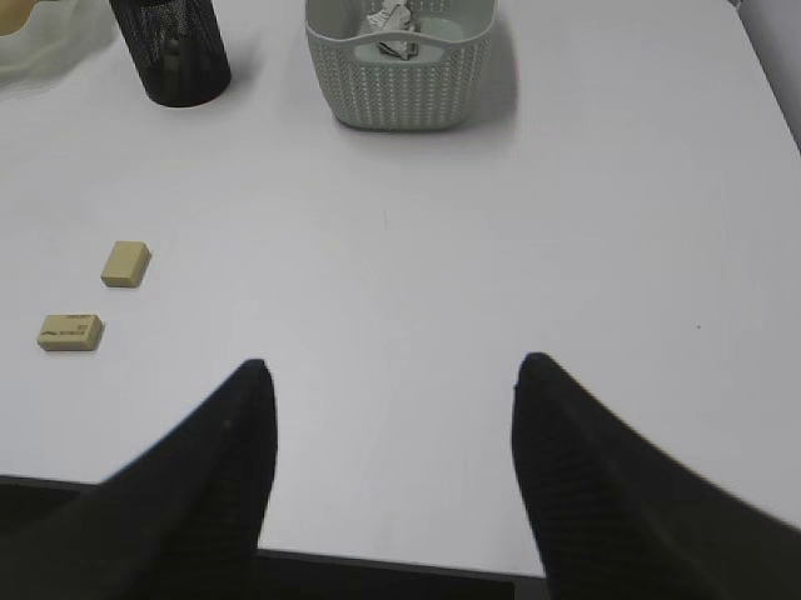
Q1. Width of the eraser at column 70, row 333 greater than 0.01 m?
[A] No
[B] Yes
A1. [B] Yes

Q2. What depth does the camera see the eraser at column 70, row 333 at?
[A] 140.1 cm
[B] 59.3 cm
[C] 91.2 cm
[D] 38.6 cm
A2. [D] 38.6 cm

